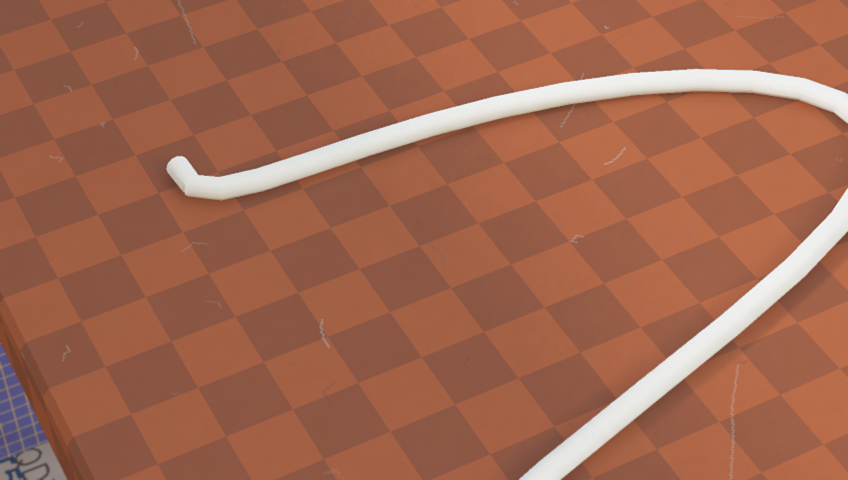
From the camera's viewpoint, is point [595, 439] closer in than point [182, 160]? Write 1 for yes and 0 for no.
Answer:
1
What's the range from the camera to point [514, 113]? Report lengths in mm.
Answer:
~512mm
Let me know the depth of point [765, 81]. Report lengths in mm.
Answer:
~513mm
